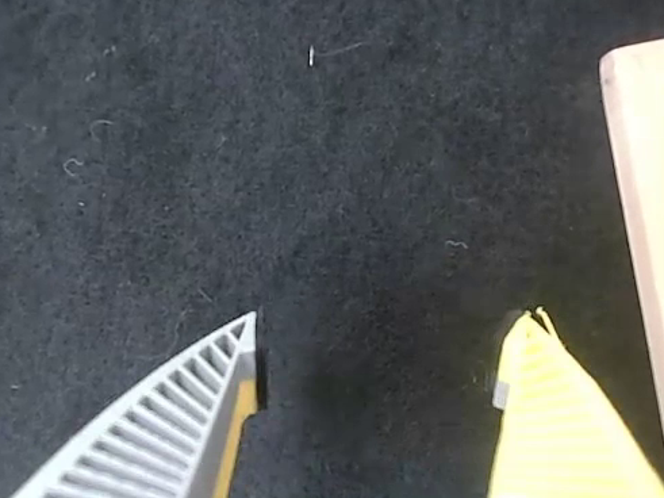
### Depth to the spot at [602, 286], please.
The spot at [602, 286] sits about 13.8 centimetres away.

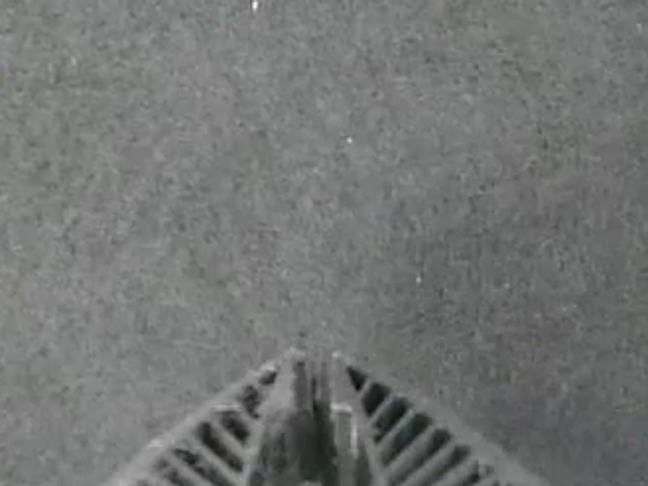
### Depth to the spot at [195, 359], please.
The spot at [195, 359] sits about 15.9 centimetres away.

